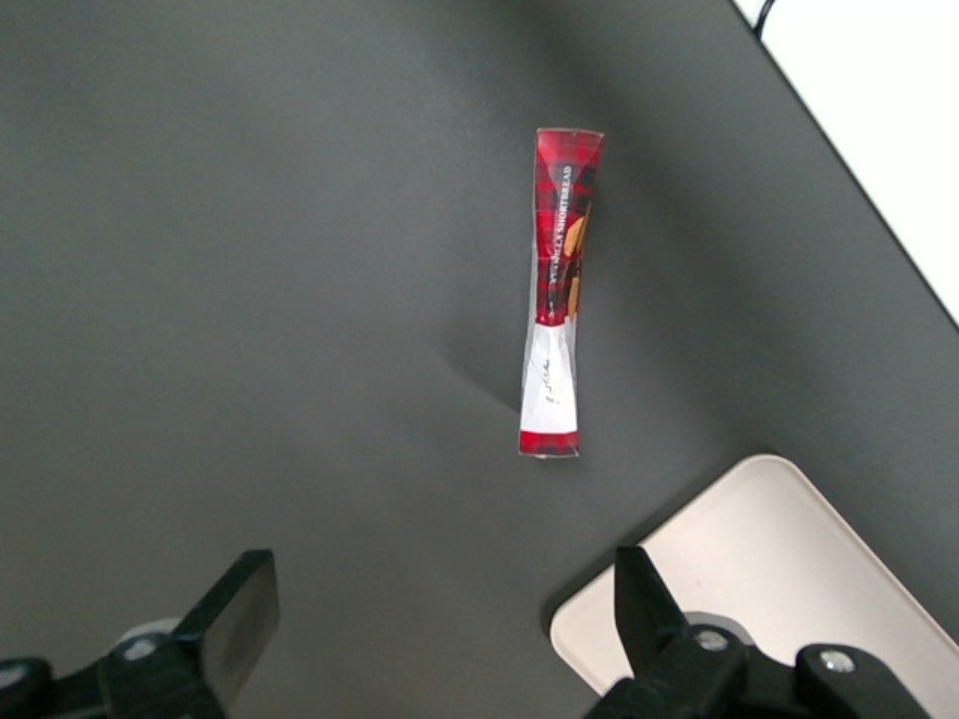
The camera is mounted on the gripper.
[request] need to line up on the red cookie box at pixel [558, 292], how much each way
Use inches.
[reply] Right 2.4 inches, up 2.5 inches
[request] Let me know the depth of the red cookie box. Use inches.
[reply] ~14.4 inches
